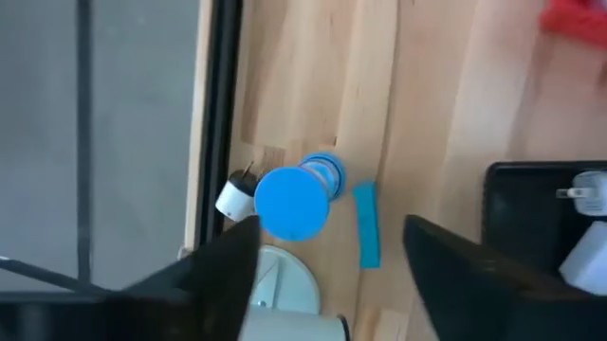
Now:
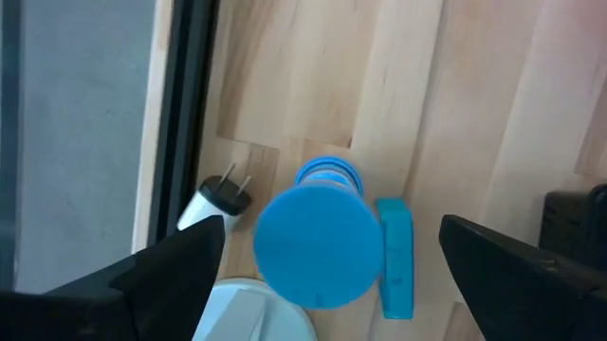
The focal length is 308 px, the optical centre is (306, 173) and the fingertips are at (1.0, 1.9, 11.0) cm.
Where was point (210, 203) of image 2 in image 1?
[236, 188]
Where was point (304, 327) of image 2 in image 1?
[307, 277]
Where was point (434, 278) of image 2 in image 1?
[395, 236]
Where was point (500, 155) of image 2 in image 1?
[448, 143]
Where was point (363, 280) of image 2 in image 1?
[316, 221]
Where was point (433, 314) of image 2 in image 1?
[397, 263]
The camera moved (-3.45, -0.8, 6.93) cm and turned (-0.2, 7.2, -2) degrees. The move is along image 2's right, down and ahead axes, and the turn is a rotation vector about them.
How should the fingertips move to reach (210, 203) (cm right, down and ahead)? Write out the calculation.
In image 1: (236, 188)
Lens distortion: small
With the camera's turn undone = (236, 188) rotated by (0.2, -7.2, 2) degrees = (193, 184)
Disparity in y = 184 − 203 = -19 px
Pixels from centre = 184 − 173 = 11 px
Depth = (focal length × move down − pixels from centre × move ahead) / disparity = (308 × (-0.8) − 11 × 6.93) / (-19) = (-246.4 − 76.23) / (-19) = -322.63 / (-19) = 17.0 cm
Right of the camera = (x − centre x) × depth / focal length = (210 − 306) × 17.0 / 308 = -5.3 cm
Down from the camera = (y − centre y) × depth / focal length = (203 − 173) × 17.0 / 308 = 1.7 cm
From the fingertips = (right, down, depth) − fingertips = (-5.3, 1.7, 17.0) − (1.0, 1.9, 11.0) = (-6.3, -0.2, 6.0) cm
Between the fingers? no
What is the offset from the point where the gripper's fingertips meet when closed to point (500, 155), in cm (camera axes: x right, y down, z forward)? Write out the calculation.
In image 1: (448, 143)
Lens distortion: small
With the camera's turn undone = (448, 143) rotated by (0.2, -7.2, 2) degrees = (404, 147)
Disparity in x = 404 − 500 = -96 px
Pixels from centre = 404 − 306 = 98 px
Depth = (focal length × move right − pixels from centre × move ahead) / disparity = (308 × (-3.45) − 98 × 6.93) / (-96) = (-1062.6 − 679.14) / (-96) = -1741.74 / (-96) = 18.1 cm
Right of the camera = (x − centre x) × depth / focal length = (500 − 306) × 18.1 / 308 = 11.4 cm
Down from the camera = (y − centre y) × depth / focal length = (155 − 173) × 18.1 / 308 = -1.1 cm
From the fingertips = (right, down, depth) − fingertips = (11.4, -1.1, 18.1) − (1.0, 1.9, 11.0) = (10.4, -3.0, 7.1) cm
Between the fingers? no
